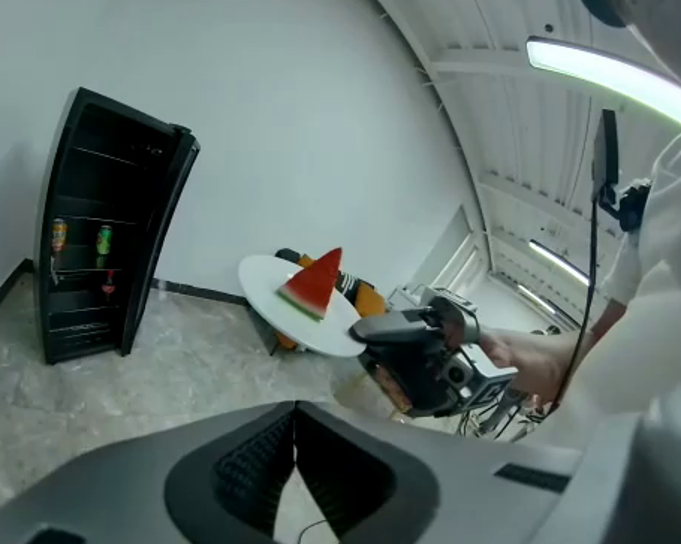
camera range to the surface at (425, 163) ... 2.36 metres
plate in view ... yes
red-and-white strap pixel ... no red-and-white strap in view
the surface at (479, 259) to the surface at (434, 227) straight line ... 2.80 metres
